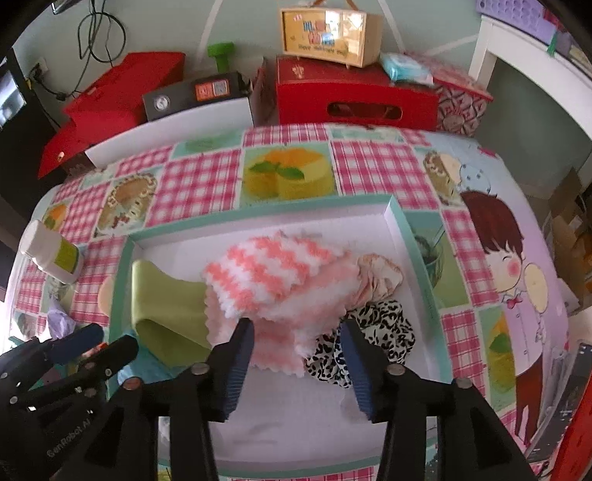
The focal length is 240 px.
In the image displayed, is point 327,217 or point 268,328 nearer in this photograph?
point 268,328

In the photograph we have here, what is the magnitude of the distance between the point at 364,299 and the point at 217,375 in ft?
0.39

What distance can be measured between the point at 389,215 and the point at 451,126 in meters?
0.46

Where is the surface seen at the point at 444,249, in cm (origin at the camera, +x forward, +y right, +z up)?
(22.3, 16.1, -0.6)

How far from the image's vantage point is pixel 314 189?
10.54 inches

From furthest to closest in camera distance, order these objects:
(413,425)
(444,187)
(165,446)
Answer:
(444,187) → (165,446) → (413,425)

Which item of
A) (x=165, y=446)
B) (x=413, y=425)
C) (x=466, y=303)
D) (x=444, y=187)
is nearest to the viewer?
(x=413, y=425)

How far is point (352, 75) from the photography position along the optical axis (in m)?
0.38

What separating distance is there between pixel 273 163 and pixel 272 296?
0.697 ft

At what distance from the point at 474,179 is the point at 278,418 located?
15.06 inches

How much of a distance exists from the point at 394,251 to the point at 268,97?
48.3cm

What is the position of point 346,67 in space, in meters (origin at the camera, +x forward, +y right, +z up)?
(0.403, 0.106, 0.373)

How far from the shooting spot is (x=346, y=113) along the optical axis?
1.292ft

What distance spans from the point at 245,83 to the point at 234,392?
43.1cm

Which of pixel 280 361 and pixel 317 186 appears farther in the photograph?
pixel 317 186

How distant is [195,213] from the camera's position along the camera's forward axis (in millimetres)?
260

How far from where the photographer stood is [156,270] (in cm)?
16.2

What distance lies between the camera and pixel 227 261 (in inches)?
6.20

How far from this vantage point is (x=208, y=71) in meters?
0.51

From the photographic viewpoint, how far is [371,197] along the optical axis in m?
0.23

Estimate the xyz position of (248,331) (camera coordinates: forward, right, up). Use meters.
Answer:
(0.106, -0.023, -0.043)

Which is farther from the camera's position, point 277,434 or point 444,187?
point 444,187

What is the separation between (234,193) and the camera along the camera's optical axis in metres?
0.27
